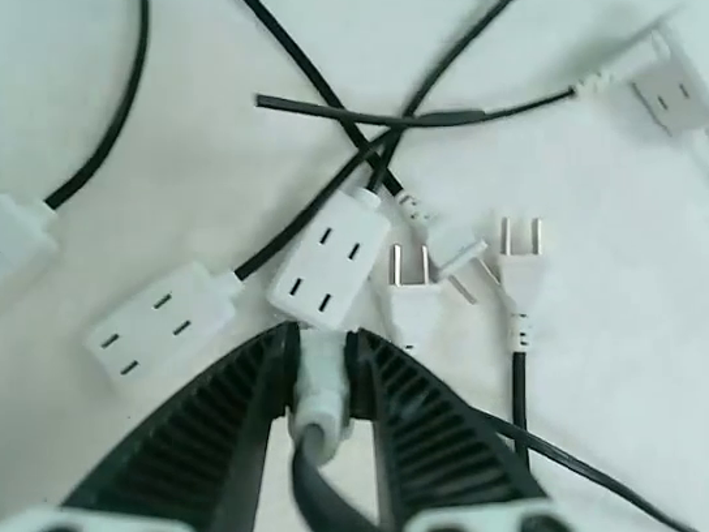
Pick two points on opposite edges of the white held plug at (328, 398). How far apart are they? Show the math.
Real span ≈ 1.2 cm
Edges: (293, 395), (349, 400)
Span in pixels = √((349 − 293)² + (400 − 395)²) = 56 px
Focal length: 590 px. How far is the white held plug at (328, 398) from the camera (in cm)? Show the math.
Distance from the camera = focal length × real span / span in pixels = 590 × 1.2 / 56 = 12.6 cm
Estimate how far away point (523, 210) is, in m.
0.24
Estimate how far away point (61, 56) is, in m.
0.24
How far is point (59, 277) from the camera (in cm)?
22.2
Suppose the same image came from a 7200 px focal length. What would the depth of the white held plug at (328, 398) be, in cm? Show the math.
Distance from the camera = focal length × real span / span in pixels = 7200 × 1.2 / 56 = 154.3 cm
